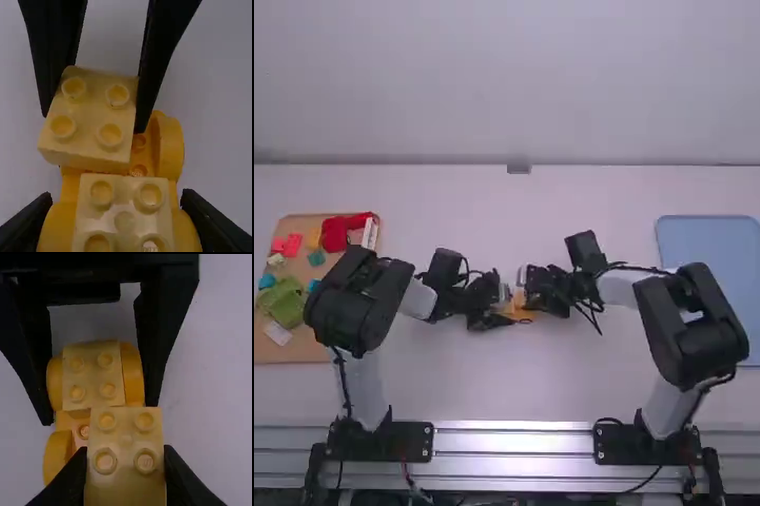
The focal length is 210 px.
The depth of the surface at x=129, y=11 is 22.2 centimetres.
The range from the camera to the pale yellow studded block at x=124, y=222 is 6.7 centimetres.
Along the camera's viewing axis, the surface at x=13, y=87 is 14.7 centimetres out.
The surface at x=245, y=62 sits 18.7 centimetres from the camera.
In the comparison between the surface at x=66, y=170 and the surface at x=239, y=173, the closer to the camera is the surface at x=66, y=170.
